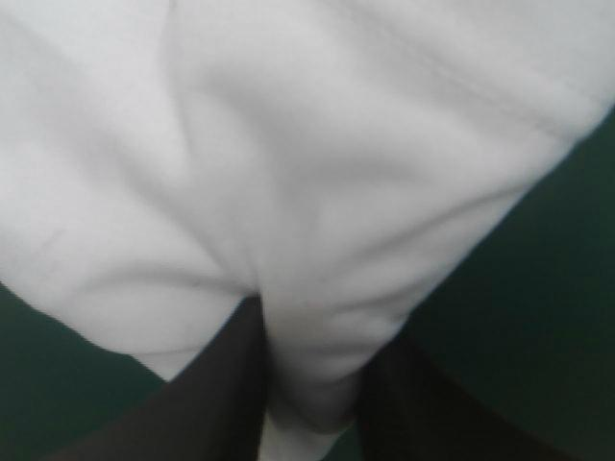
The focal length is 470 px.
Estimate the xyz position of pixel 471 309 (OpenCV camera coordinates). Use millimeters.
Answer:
(37, 23, 106)

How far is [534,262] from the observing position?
0.321 feet

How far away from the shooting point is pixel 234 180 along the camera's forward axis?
0.114 meters

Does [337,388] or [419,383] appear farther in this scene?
[337,388]

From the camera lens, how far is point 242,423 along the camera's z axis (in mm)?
82

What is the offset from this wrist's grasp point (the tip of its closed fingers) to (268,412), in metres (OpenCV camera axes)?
(-0.011, 0.021, 0.001)

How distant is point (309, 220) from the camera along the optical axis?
102 mm

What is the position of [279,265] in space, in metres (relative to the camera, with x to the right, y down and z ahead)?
(-0.006, 0.013, 0.108)

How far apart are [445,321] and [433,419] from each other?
0.043 metres

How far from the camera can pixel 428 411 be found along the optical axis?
7.2cm

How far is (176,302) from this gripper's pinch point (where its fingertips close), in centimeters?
3.8

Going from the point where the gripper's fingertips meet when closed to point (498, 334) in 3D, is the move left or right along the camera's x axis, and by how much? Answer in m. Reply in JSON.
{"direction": "right", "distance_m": 0.041}

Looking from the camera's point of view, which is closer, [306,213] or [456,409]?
[456,409]

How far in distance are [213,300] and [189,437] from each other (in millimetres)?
65

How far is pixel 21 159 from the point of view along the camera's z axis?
13.9cm

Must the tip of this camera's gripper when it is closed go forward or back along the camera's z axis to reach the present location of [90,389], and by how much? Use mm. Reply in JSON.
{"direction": "forward", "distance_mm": 60}

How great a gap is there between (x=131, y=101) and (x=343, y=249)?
0.073 meters

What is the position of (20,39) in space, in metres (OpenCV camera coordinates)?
(-0.079, -0.047, 0.133)

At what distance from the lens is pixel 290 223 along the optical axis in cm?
10.6

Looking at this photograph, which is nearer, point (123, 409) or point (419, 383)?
point (419, 383)

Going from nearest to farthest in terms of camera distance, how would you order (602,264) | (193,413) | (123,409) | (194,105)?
1. (193,413)
2. (602,264)
3. (194,105)
4. (123,409)

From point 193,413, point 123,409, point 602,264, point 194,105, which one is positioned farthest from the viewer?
point 123,409

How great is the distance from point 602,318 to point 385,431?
4.8 cm

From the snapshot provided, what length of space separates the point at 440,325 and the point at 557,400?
2.7cm

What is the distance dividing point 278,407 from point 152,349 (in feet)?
0.131

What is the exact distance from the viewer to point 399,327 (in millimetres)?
103

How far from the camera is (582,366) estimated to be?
0.315 ft
